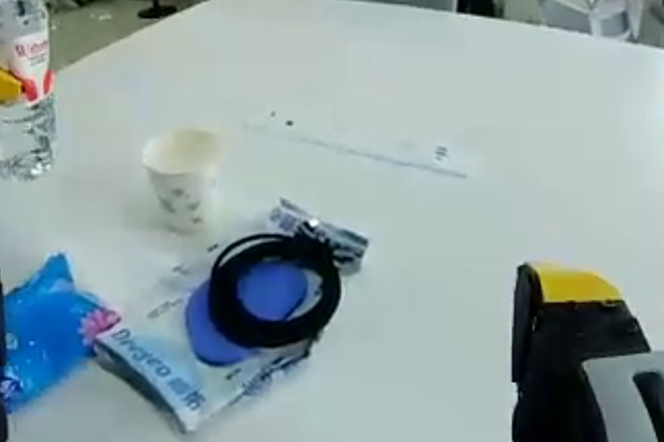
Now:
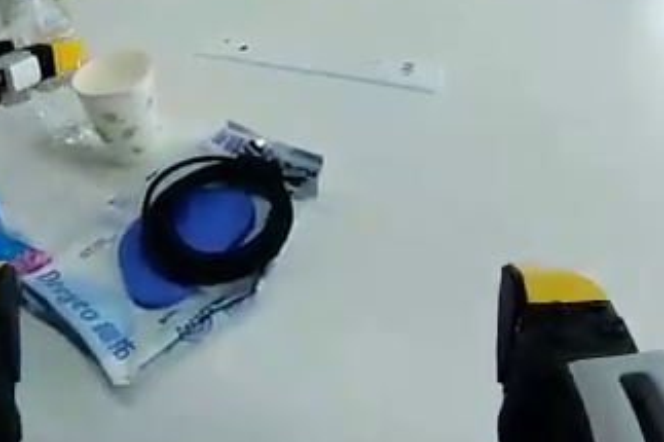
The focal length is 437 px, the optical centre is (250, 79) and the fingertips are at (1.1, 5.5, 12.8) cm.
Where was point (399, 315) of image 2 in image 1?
[430, 377]
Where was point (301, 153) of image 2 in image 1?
[349, 234]
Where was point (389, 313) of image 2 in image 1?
[421, 376]
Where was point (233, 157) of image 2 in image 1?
[289, 235]
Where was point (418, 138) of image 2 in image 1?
[450, 222]
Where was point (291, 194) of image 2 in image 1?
[339, 270]
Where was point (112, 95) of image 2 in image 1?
[181, 175]
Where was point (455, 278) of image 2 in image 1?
[477, 347]
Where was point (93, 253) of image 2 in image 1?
[160, 315]
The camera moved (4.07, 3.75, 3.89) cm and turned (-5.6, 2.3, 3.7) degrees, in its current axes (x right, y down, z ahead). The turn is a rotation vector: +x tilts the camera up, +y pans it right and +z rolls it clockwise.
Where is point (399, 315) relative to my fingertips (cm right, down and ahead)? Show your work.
Same point in image 1: (430, 377)
Lens distortion: too large to triangulate
Depth ~ 22.5 cm
Right of the camera ~ 9.0 cm
Down from the camera ~ 14.3 cm
Offset = (right, down, depth) - fingertips = (9.0, 14.3, 22.5) - (1.1, 5.5, 12.8) = (7.9, 8.8, 9.7) cm
Between the fingers? no
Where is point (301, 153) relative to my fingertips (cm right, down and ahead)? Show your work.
Same point in image 1: (349, 234)
Lens distortion: too large to triangulate
Depth ~ 32.6 cm
Right of the camera = (x - centre x) * depth / focal length = (301 - 250) * 32.6 / 437 = 3.8 cm
Down from the camera = (y - centre y) * depth / focal length = (153 - 79) * 32.6 / 437 = 5.5 cm
Offset = (right, down, depth) - fingertips = (3.8, 5.5, 32.6) - (1.1, 5.5, 12.8) = (2.7, 0.0, 19.8) cm
Between the fingers? no
